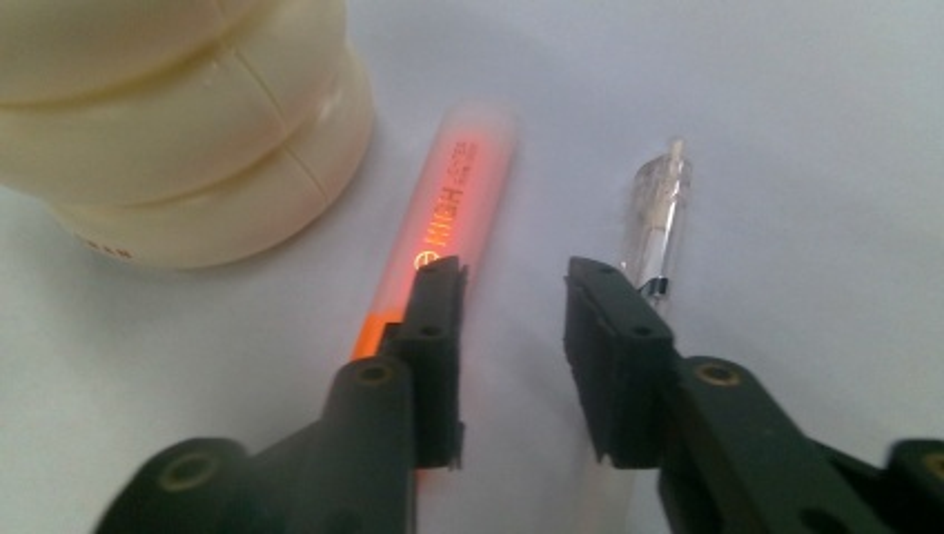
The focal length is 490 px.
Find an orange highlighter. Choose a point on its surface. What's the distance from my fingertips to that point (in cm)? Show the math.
Where the fingertips would meet: pixel (509, 294), depth ≈ 11.2 cm
Orange highlighter: pixel (457, 201), depth ≈ 14.0 cm
Forward = object depth - fingertip depth = 14.0 - 11.2 = 2.8 cm
Right of the fingertips ≈ -1.3 cm
Down from the fingertips ≈ -2.5 cm
Total distance = √(forward² + right² + down²) = √(2.8² + (-1.3)² + (-2.5)²) = 4.0 cm
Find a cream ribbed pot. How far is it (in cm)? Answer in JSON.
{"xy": [168, 123], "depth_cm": 10.0}
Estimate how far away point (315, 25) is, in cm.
11.4
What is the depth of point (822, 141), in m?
0.159
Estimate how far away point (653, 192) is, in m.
0.145
